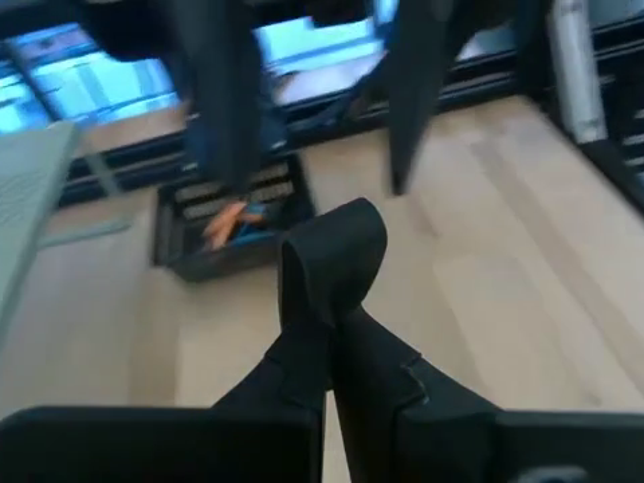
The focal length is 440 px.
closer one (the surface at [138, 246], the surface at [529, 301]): The surface at [529, 301].
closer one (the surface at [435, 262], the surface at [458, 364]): The surface at [458, 364].
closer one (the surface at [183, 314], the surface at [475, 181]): The surface at [183, 314].
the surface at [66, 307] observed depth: 422 millimeters.
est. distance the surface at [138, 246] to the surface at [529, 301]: 387 millimeters.
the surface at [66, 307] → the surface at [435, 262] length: 368 millimeters.
